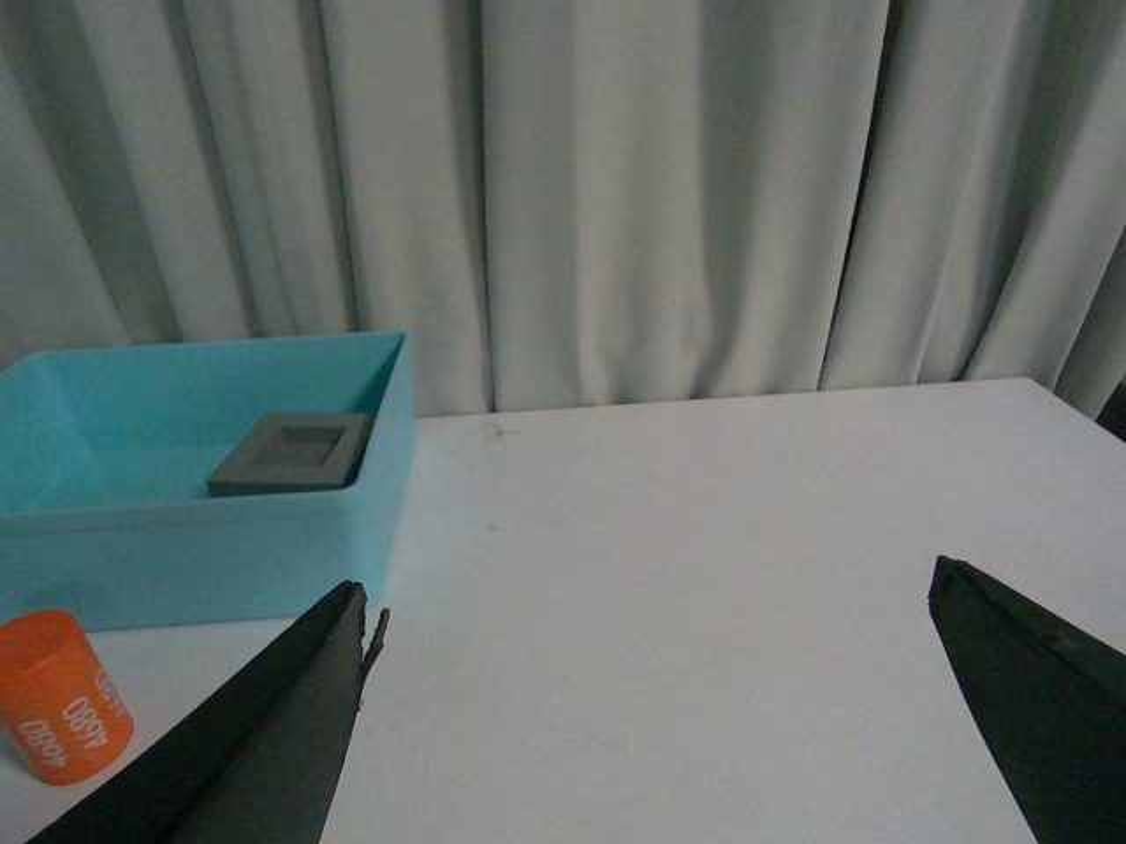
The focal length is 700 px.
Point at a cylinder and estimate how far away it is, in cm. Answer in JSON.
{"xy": [58, 695], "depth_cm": 33.9}
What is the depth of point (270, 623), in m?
0.457
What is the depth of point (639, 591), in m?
0.475
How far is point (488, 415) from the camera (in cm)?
68.2
